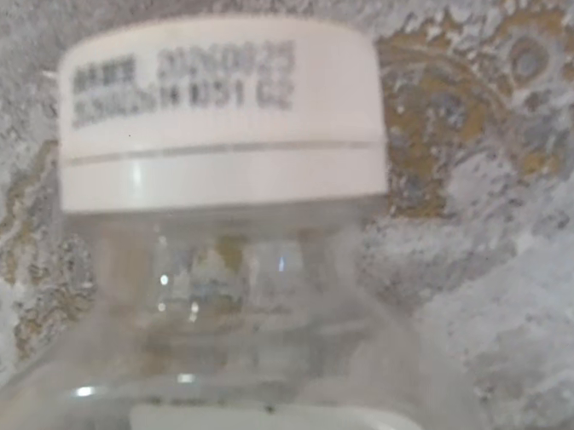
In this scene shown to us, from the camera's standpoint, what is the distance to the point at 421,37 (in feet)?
0.299

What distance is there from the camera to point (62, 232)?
0.346ft

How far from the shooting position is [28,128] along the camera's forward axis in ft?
0.347

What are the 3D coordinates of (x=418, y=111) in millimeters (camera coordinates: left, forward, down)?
(-19, 92, -14)

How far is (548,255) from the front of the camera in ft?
0.290

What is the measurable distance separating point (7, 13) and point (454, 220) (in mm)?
86

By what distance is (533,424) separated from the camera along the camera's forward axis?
9.0cm

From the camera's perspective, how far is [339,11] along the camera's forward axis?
9.3 centimetres

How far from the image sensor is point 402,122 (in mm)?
92

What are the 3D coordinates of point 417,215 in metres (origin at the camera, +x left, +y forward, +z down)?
(-0.020, 0.092, 0.001)

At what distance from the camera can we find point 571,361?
0.290 ft

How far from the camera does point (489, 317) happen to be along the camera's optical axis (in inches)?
3.56

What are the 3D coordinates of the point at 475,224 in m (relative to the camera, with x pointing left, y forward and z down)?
(-0.028, 0.090, 0.002)
